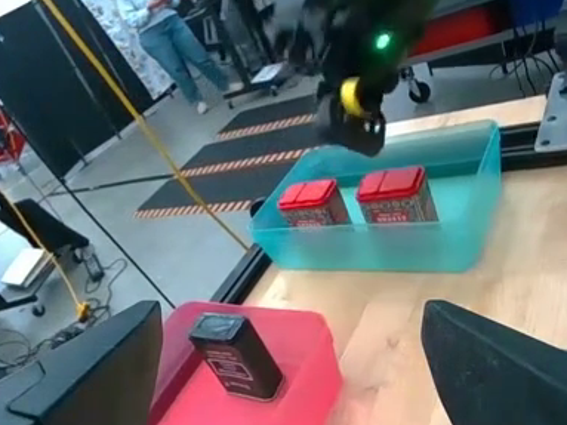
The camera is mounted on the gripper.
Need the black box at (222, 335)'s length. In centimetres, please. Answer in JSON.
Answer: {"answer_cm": 9.4}
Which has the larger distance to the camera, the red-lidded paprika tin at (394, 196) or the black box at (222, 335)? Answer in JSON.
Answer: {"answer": "red-lidded paprika tin"}
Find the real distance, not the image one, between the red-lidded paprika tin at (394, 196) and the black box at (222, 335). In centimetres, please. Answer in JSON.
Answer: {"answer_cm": 22.1}
